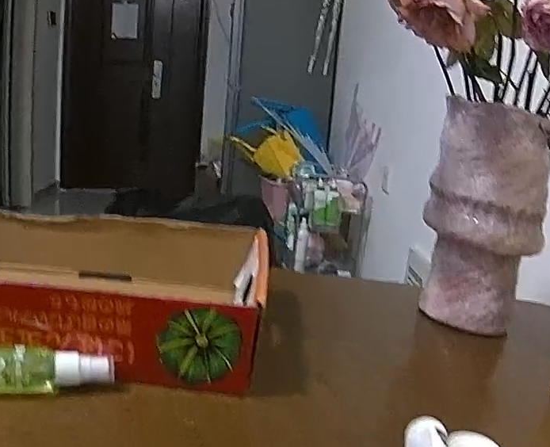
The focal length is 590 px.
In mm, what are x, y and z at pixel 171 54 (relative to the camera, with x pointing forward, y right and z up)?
(4739, -804, 1431)

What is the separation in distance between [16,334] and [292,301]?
0.310m

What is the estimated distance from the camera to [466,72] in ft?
1.827

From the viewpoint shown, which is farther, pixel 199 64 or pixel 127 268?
pixel 199 64

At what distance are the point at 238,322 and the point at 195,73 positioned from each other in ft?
15.190

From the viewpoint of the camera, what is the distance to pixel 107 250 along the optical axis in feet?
2.030

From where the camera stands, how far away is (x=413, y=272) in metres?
1.593

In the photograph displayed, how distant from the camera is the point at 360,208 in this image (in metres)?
2.201

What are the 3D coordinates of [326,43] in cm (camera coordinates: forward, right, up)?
(310.3, 29.7, 98.4)

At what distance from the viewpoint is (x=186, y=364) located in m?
0.405

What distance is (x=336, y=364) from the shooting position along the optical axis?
48.8 centimetres

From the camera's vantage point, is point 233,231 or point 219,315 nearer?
point 219,315

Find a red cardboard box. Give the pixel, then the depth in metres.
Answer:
(55, 329), 0.397 metres

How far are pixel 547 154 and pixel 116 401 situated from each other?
1.569ft

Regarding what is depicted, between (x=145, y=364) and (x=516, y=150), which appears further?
(x=516, y=150)

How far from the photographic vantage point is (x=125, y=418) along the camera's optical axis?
36.5cm

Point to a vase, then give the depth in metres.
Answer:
[486,226], 0.574 metres

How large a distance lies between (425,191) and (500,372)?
1.150m

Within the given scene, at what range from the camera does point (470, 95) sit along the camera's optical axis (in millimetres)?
583

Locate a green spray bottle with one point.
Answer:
(15, 370)
